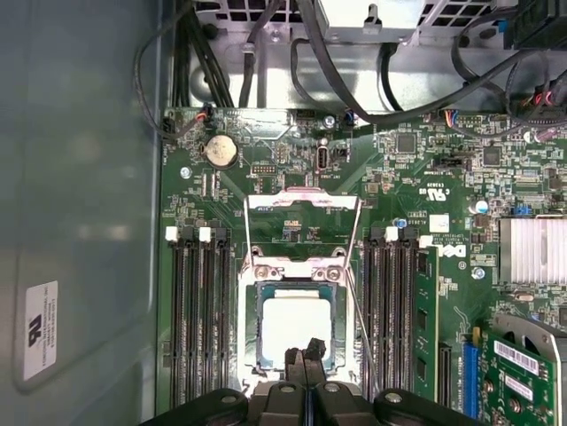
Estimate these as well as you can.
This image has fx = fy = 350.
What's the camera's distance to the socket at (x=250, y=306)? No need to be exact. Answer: 0.23 meters
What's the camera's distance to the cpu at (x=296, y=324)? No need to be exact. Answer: 0.22 meters
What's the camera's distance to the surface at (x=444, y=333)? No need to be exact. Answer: 0.23 meters
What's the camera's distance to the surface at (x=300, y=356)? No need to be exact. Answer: 0.15 meters
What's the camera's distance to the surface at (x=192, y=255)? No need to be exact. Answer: 0.23 meters
